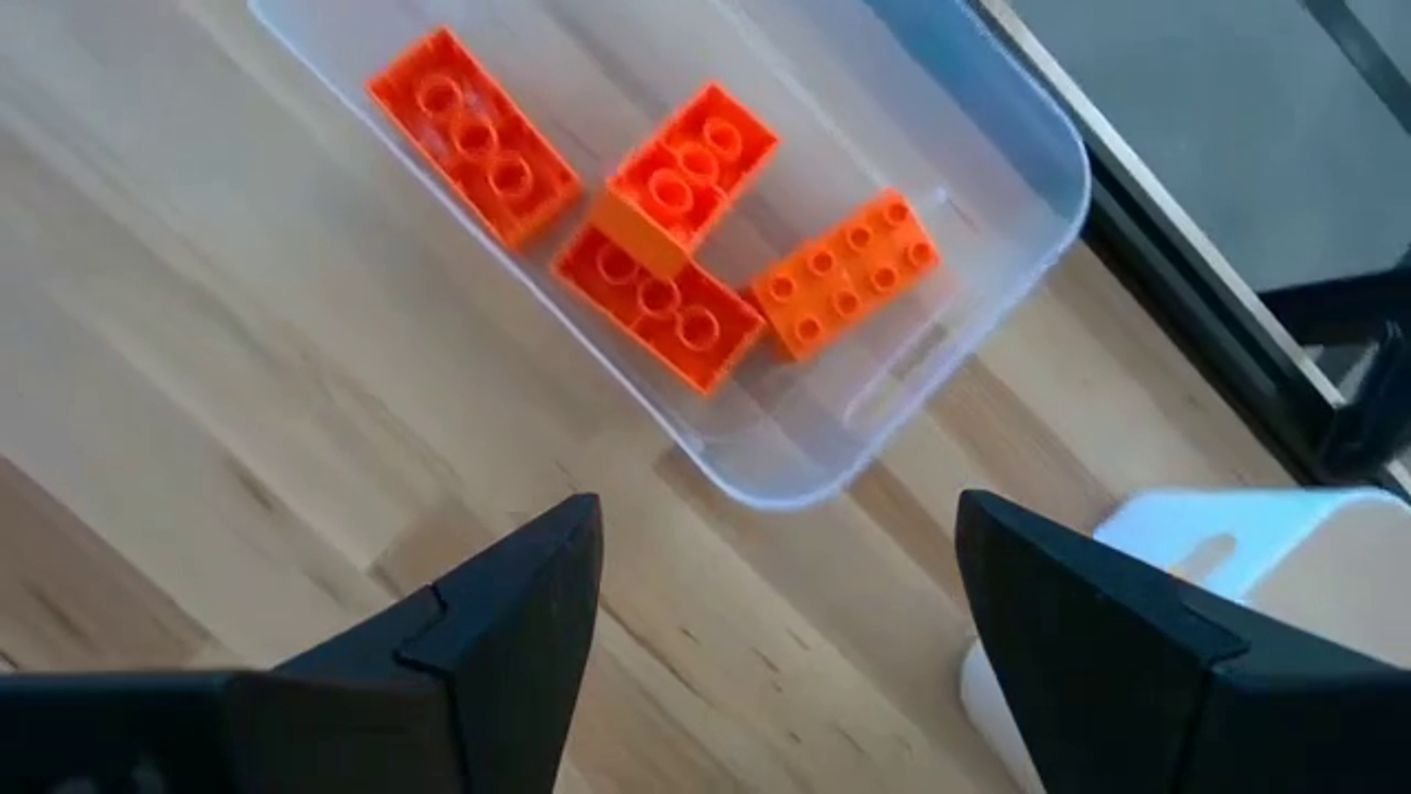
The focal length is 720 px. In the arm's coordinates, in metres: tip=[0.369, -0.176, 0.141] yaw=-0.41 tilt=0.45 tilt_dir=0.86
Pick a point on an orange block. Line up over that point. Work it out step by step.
Orange block: pixel (437, 95)
Going straight down, the gripper lands at: (688, 477)
Gap right in the image ≈ -0.083 m
Gap up in the image ≈ 0.121 m
Image right, in the arm's axes = (cos(yaw), sin(yaw)) = (cos(-0.41), sin(-0.41)) = (0.917, -0.399)
Image up, in the arm's axes = (-sin(yaw), cos(yaw)) = (0.399, 0.917)
Move = gap right × image right + gap up × image up = -0.083 × (0.917, -0.399) + 0.121 × (0.399, 0.917) = (-0.028, 0.144) m
Target = tip + move = (0.369, -0.176) + (-0.028, 0.144) = (0.341, -0.032) m
Length of the move = √((-0.028)² + 0.144²) = 0.147 m
Lined up already (within 0.02 m)? 0.147 ≥ 0.02, so no
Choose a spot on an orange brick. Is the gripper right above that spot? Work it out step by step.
Orange brick: pixel (865, 263)
Going straight down, the gripper lands at: (688, 477)
Gap right in the image ≈ 0.059 m
Gap up in the image ≈ 0.074 m
Image right, in the arm's axes = (cos(yaw), sin(yaw)) = (cos(-0.41), sin(-0.41)) = (0.917, -0.399)
Image up, in the arm's axes = (-sin(yaw), cos(yaw)) = (0.399, 0.917)
Move = gap right × image right + gap up × image up = 0.059 × (0.917, -0.399) + 0.074 × (0.399, 0.917) = (0.084, 0.044) m
Target = tip + move = (0.369, -0.176) + (0.084, 0.044) = (0.453, -0.132) m
Length of the move = √(0.084² + 0.044²) = 0.095 m
Lined up (within 0.02 m)? 0.095 ≥ 0.02, so no
